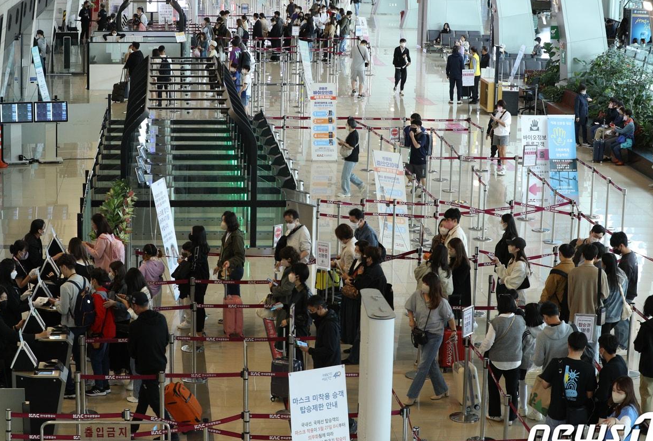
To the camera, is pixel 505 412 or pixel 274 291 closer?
pixel 505 412

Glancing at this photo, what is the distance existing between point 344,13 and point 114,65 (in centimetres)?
1551

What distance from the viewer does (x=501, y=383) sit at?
9563 millimetres

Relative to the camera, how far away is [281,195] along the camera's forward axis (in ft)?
45.3

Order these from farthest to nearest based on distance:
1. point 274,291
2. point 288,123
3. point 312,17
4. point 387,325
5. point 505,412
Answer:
point 312,17 > point 288,123 > point 274,291 > point 505,412 > point 387,325

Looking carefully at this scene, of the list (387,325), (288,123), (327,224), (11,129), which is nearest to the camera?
(387,325)

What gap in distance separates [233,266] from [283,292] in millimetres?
1423

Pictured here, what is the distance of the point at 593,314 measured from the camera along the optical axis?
29.6 feet

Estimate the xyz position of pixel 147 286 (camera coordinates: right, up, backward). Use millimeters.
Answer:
(-1813, -666, -9531)

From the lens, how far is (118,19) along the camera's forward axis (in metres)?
31.6

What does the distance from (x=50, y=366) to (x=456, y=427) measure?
3.72 metres

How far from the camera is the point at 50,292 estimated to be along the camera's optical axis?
32.9 ft

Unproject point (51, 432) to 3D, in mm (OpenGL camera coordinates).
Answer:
(-2369, -1829, -8094)

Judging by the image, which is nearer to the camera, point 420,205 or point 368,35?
point 420,205

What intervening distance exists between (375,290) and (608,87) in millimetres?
17317

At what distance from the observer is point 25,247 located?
10.6 metres

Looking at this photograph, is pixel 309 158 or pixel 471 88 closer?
pixel 309 158

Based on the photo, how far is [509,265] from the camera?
9.93 meters

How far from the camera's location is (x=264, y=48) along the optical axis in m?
31.5

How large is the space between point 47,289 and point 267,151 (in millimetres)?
7058

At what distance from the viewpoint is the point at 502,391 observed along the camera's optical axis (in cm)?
811

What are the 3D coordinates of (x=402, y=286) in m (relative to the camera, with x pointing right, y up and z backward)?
(1.01, -0.87, -12.57)

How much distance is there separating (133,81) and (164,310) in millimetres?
14074
